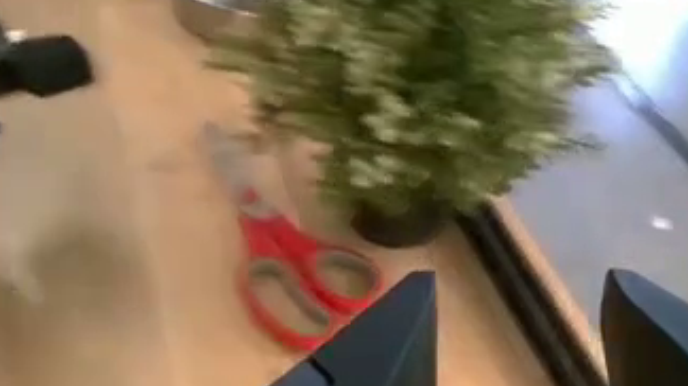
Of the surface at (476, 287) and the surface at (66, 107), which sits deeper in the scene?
surface at (66, 107)
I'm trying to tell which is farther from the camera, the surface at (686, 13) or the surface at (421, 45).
surface at (686, 13)
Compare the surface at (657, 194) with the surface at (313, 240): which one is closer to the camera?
surface at (313, 240)
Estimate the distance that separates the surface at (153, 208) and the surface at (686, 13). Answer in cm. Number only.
256.7
